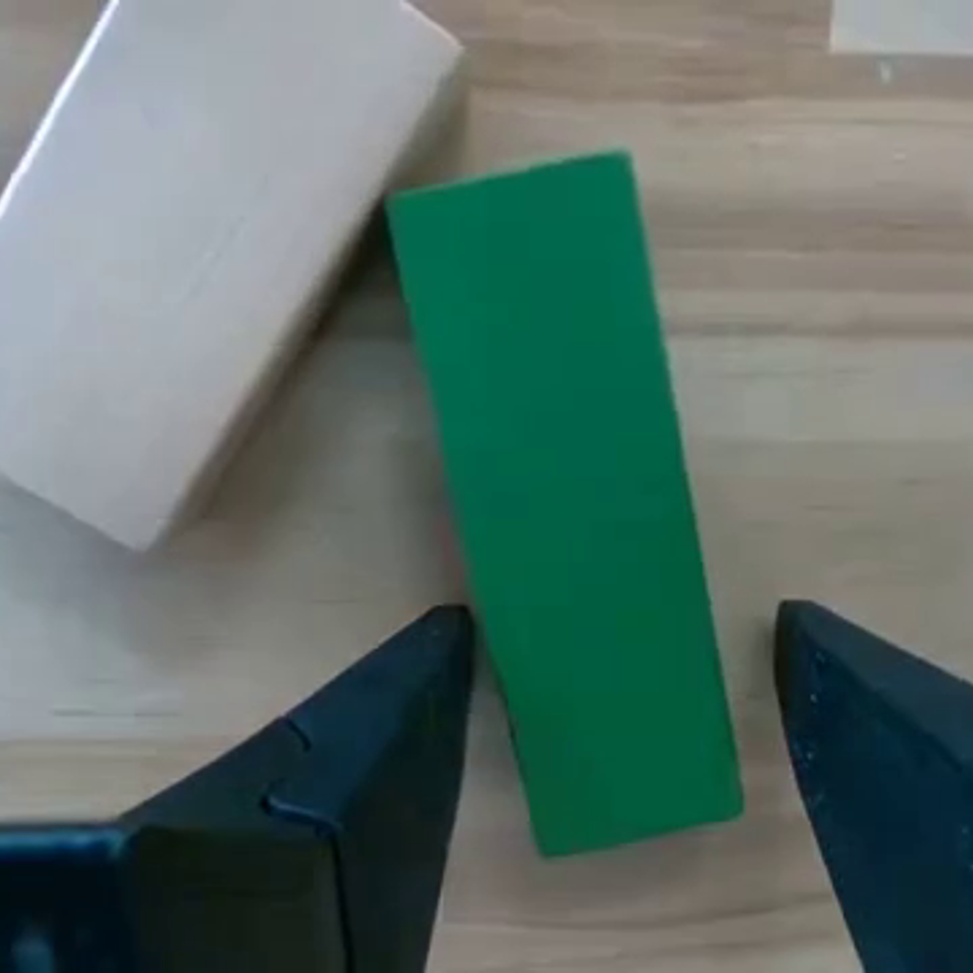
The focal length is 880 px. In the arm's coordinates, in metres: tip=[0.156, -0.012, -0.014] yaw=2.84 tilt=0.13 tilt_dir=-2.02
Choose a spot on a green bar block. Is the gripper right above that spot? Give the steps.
Green bar block: at (520, 241)
Going straight down, the gripper lands at: (629, 638)
Error right in the picture: about -0.014 m
Error up in the picture: about 0.047 m
Picture right, in the arm's axes = (cos(yaw), sin(yaw)) = (cos(2.84), sin(2.84)) = (-0.955, 0.297)
Picture up, in the arm's axes = (-sin(yaw), cos(yaw)) = (-0.297, -0.955)
Move = error right * picture right + error up * picture up = -0.014 * (-0.955, 0.297) + 0.047 * (-0.297, -0.955) = (-0.001, -0.049) m
New position = tip + move = (0.156, -0.012) + (-0.001, -0.049) = (0.155, -0.061) m
Distance to move = sqrt((-0.001)^2 + (-0.049)^2) = 0.049 m
Lined up (within 0.02 m)? 0.049 >= 0.02, so no
